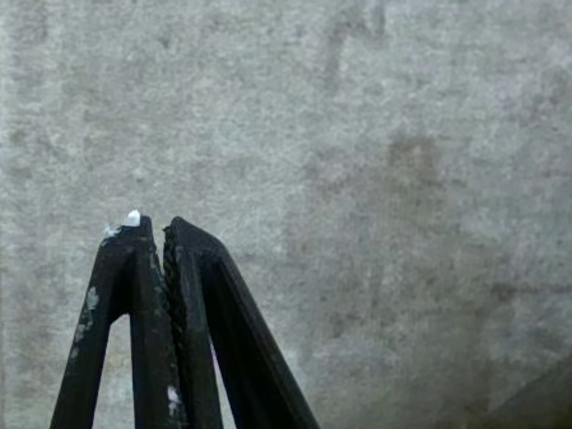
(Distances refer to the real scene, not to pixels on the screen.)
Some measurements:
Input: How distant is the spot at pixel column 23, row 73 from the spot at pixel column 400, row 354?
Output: about 10.7 inches
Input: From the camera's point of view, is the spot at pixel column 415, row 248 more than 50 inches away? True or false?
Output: false
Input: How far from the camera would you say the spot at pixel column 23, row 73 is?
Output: about 17.0 inches
